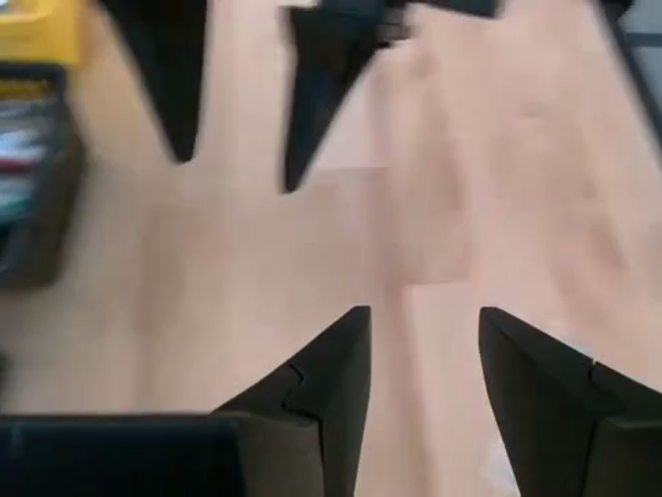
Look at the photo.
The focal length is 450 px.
How far should the end effector advance along its axis to be level with the black basket located at (22, 253)? I need it in centimeters.
Answer: 7
Exercise: find the lateral displacement from the fingertips to the black basket located at (22, 253). I need it in centimeters.
Answer: left by 16
